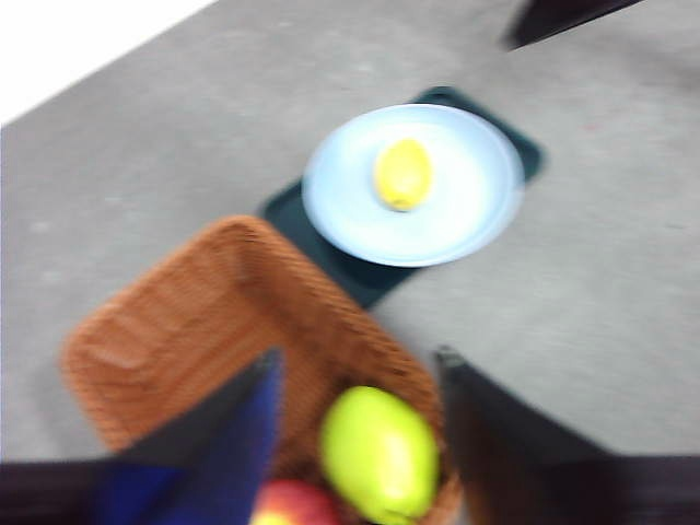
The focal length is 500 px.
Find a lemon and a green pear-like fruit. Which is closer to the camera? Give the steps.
Lemon: at (401, 168), depth ≈ 46.2 cm
Green pear-like fruit: at (380, 454), depth ≈ 30.8 cm
Compare the depths: 30.8 < 46.2
Closer to the camera: green pear-like fruit
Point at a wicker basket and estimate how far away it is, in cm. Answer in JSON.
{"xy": [236, 294], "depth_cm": 46.7}
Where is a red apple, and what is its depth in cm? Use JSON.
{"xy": [288, 502], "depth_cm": 30.5}
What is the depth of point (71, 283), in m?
0.508
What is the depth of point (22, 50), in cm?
60.4
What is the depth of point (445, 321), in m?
0.434
